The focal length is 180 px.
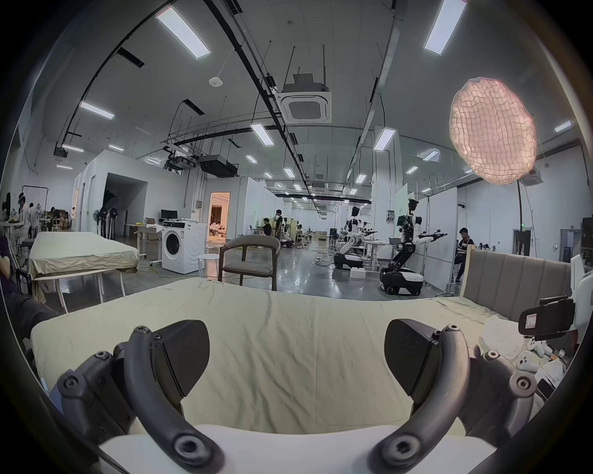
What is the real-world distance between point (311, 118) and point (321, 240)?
5192 mm

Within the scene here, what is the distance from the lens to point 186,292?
808 mm

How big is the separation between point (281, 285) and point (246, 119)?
600.3 cm

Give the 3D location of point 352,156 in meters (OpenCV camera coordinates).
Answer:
(2.546, -3.702, 7.244)

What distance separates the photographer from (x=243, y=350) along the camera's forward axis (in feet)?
1.468

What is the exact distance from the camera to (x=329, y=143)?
665.5 centimetres

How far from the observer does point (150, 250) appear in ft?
12.149

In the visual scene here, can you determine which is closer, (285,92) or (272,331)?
(272,331)

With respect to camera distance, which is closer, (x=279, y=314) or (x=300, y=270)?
(x=279, y=314)

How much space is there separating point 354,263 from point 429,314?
321.7 cm

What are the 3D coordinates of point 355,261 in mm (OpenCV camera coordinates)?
(1332, 544, 3838)

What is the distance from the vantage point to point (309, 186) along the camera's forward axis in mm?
8200

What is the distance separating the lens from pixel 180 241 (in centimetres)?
235.7

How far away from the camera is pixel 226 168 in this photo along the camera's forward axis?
21.380 ft

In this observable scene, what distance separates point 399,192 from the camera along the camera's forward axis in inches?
152.70

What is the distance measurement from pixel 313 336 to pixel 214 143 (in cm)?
839.2

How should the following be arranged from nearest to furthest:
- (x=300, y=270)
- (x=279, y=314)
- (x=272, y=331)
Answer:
(x=272, y=331), (x=279, y=314), (x=300, y=270)

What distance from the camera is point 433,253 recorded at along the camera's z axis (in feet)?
8.694

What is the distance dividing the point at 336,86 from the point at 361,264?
16.119ft

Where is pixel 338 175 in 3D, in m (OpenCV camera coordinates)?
(2.013, -3.028, 8.049)

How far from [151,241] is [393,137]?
10.020m

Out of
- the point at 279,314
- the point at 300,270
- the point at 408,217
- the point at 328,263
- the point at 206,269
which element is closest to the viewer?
the point at 279,314

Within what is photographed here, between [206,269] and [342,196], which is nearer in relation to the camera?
[206,269]
